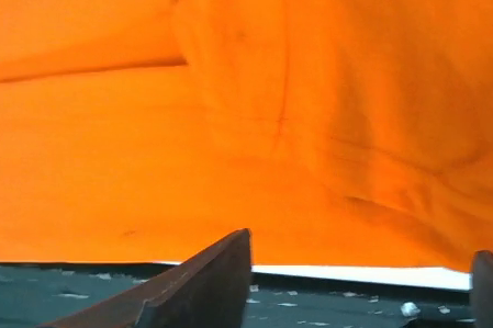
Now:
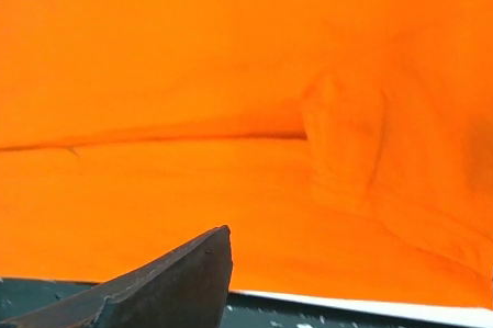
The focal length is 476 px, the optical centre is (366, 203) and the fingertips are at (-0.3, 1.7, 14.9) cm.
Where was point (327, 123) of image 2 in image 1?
[210, 39]
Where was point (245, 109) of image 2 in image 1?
[108, 28]
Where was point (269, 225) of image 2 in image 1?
[169, 180]
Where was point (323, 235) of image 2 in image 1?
[236, 188]
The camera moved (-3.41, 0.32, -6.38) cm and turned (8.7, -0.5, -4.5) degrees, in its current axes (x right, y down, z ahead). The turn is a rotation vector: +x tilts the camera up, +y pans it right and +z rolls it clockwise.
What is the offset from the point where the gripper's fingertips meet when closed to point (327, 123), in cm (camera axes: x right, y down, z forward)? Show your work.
In image 1: (210, 39)
Lens distortion: small
With the camera's turn undone = (210, 39) rotated by (-8.7, 0.5, 4.5) degrees = (231, 106)
Parallax in x = 231 - 327 = -96 px
Pixels from centre = 231 - 366 = -135 px
Depth = (focal length * move right - pixels from centre * move ahead) / parallax = (476 * (-3.41) - (-135) * (-6.38)) / (-96) = (-1623.16 - 861.3) / (-96) = -2484.46 / (-96) = 25.9 cm
Right of the camera = (x - centre x) * depth / focal length = (327 - 366) * 25.9 / 476 = -2.1 cm
Down from the camera = (y - centre y) * depth / focal length = (123 - 203) * 25.9 / 476 = -4.4 cm
Offset = (right, down, depth) - fingertips = (-2.1, -4.4, 25.9) - (-0.3, 1.7, 14.9) = (-1.8, -6.1, 11.0) cm
Between the fingers? no
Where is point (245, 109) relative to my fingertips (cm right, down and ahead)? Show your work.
In image 1: (108, 28)
Lens distortion: small
With the camera's turn undone = (108, 28) rotated by (-8.7, 0.5, 4.5) degrees = (136, 89)
Parallax in x = 136 - 245 = -109 px
Pixels from centre = 136 - 366 = -230 px
Depth = (focal length * move right - pixels from centre * move ahead) / parallax = (476 * (-3.41) - (-230) * (-6.38)) / (-109) = (-1623.16 - 1467.4) / (-109) = -3090.56 / (-109) = 28.4 cm
Right of the camera = (x - centre x) * depth / focal length = (245 - 366) * 28.4 / 476 = -7.2 cm
Down from the camera = (y - centre y) * depth / focal length = (109 - 203) * 28.4 / 476 = -5.6 cm
Offset = (right, down, depth) - fingertips = (-7.2, -5.6, 28.4) - (-0.3, 1.7, 14.9) = (-6.9, -7.3, 13.5) cm
Between the fingers? no
